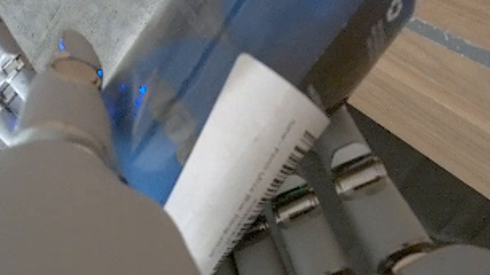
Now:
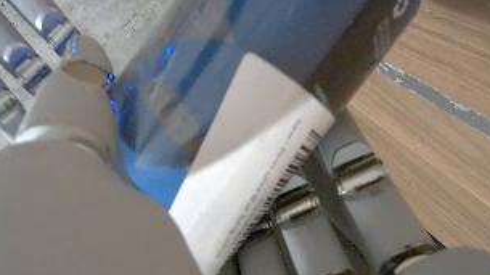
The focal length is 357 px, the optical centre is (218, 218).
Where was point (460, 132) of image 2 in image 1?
[411, 42]
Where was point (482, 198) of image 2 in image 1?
[443, 103]
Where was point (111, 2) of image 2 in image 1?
out of view
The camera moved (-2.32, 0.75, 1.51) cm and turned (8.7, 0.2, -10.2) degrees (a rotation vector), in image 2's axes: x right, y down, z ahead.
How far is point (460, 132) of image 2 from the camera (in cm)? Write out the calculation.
Match in image 1: (411, 42)
Lens distortion: small, but non-square pixels can throw off triangulation
Estimated depth: about 28.5 cm
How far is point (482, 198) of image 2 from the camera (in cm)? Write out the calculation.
Match in image 1: (443, 103)
Lens distortion: small, but non-square pixels can throw off triangulation
Estimated depth: about 31.9 cm
